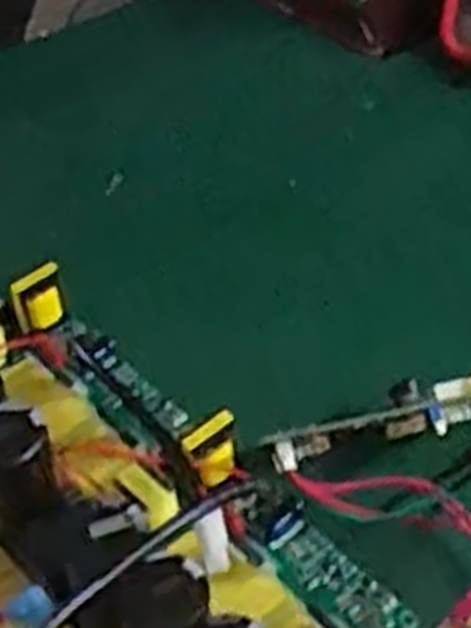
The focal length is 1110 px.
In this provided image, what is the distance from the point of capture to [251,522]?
447 mm

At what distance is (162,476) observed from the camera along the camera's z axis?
442 mm

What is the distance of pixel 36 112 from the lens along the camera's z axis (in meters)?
0.706

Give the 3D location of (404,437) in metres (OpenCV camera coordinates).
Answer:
(0.072, 0.052, 0.474)

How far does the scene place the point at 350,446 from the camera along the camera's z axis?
1.553 feet

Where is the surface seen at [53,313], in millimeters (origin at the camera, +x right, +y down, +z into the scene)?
(-84, -1, 523)

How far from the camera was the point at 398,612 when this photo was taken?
418mm

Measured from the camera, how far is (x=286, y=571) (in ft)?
1.405

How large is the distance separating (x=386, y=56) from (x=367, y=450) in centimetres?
31.8

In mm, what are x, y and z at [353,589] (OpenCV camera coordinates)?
(44, 102, 423)

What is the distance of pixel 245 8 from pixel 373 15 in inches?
3.97

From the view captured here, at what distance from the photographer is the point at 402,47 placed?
69.9cm

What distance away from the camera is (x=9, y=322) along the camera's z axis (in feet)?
1.747

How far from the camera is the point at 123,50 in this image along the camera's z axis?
2.454ft

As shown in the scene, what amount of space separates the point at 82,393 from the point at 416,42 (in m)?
0.341
